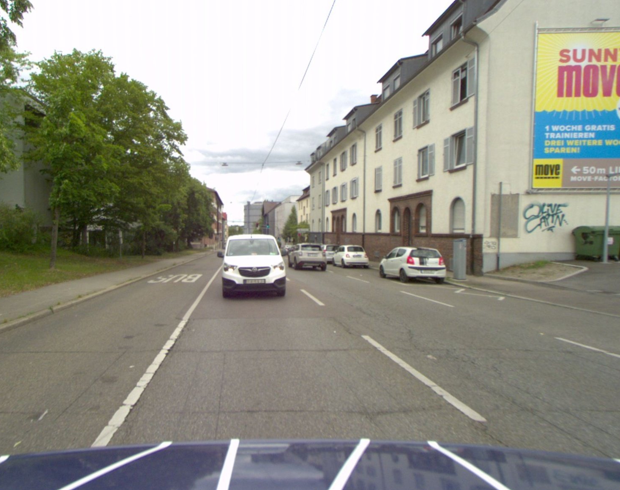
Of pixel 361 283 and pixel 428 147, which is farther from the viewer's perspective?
pixel 428 147

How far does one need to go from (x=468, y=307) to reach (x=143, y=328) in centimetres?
853

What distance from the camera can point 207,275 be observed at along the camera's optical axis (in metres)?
18.5

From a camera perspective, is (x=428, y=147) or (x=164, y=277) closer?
(x=164, y=277)

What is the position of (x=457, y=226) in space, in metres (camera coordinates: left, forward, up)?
(-6.87, 20.65, 0.89)

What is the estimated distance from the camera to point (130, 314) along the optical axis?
28.3 feet

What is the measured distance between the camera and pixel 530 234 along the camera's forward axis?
18.5m

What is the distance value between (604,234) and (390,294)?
10084 millimetres

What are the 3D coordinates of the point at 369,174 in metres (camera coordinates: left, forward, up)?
(-4.31, 32.77, 5.66)

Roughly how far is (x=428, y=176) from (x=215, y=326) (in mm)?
21406

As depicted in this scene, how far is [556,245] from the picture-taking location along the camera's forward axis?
18.8 m

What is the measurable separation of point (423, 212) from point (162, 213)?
24.1m

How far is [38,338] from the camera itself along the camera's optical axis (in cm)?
614

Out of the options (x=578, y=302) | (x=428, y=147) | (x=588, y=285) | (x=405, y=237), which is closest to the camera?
(x=578, y=302)

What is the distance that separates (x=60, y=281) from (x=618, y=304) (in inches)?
676

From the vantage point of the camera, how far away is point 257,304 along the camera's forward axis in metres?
10.4

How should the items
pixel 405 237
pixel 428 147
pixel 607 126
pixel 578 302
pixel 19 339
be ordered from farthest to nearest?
pixel 405 237 > pixel 428 147 > pixel 607 126 > pixel 578 302 > pixel 19 339

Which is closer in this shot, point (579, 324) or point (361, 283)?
point (579, 324)

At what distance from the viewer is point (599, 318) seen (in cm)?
1057

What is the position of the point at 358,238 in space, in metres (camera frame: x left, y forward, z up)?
(-3.78, 35.27, 0.56)

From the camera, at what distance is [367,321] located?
8682mm

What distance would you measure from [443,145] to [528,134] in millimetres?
4017

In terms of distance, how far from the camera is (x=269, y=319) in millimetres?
8415
